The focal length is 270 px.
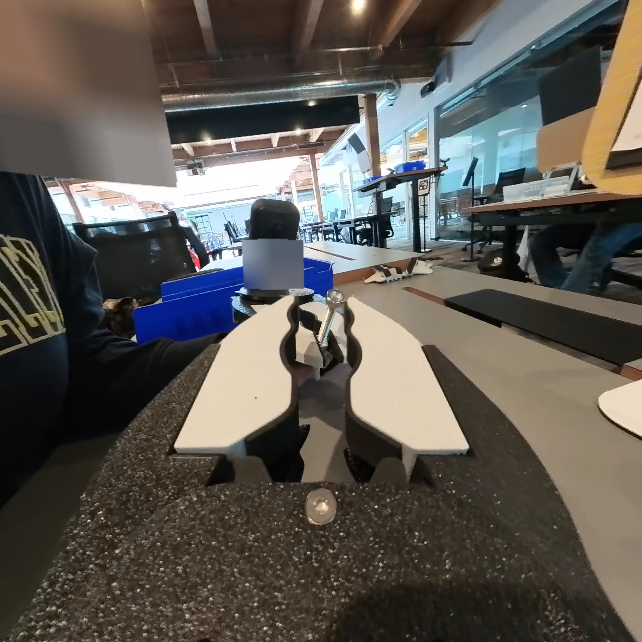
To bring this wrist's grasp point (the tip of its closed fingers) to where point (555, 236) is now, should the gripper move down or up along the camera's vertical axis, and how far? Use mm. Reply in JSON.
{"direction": "up", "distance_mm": 534}

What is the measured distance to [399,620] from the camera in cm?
3.7

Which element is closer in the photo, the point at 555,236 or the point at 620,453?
the point at 620,453

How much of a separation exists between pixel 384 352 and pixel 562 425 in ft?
0.666

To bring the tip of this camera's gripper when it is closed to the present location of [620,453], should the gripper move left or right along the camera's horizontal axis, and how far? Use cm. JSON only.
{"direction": "right", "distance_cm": 19.2}

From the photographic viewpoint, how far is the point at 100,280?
4.088 feet

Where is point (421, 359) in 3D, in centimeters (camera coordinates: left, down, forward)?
(-3.3, 1.3, 8.7)

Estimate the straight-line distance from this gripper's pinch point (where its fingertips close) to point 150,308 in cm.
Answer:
29.3

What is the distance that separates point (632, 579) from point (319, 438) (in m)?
0.175

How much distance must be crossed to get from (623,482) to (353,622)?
214 mm

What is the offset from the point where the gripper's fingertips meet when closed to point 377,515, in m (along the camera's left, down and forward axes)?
(-0.010, 0.044, -0.096)

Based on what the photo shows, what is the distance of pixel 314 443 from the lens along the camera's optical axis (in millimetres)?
221

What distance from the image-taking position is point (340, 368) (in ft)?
1.050

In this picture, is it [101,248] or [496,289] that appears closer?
[496,289]

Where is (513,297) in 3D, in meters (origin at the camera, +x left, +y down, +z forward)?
(-0.315, -0.038, 0.441)

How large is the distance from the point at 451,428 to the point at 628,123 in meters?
0.309

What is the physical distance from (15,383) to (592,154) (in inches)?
19.77

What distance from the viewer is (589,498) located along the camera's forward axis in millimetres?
151

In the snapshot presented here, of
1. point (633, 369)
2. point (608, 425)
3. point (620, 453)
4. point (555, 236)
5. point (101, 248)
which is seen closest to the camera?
point (620, 453)

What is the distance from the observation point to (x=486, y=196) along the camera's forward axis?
399.5 centimetres

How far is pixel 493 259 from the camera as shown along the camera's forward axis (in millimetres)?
2349

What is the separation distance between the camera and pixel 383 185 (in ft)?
10.300

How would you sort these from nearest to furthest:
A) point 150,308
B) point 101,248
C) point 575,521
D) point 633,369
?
point 575,521
point 633,369
point 150,308
point 101,248

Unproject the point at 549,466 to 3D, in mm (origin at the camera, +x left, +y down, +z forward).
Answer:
(-145, 93, 171)

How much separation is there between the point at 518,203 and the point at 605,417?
1.750m

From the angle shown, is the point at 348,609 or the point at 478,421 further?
the point at 478,421

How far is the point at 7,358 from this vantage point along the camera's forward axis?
0.198 m
